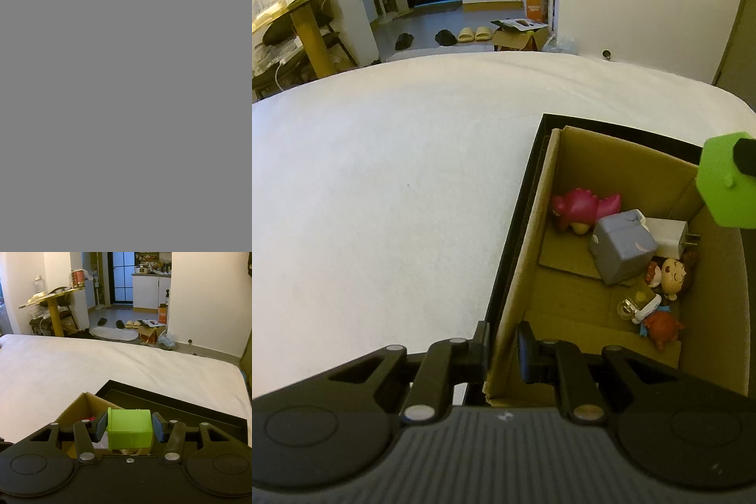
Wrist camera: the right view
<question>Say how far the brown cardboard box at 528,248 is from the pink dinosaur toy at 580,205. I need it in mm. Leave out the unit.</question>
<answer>103</answer>
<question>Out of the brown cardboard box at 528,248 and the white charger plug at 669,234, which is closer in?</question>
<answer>brown cardboard box</answer>
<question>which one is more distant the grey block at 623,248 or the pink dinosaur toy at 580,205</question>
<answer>pink dinosaur toy</answer>
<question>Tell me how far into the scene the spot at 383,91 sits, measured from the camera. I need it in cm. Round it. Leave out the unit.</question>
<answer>44</answer>
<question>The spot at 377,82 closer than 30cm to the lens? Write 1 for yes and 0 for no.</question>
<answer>0</answer>
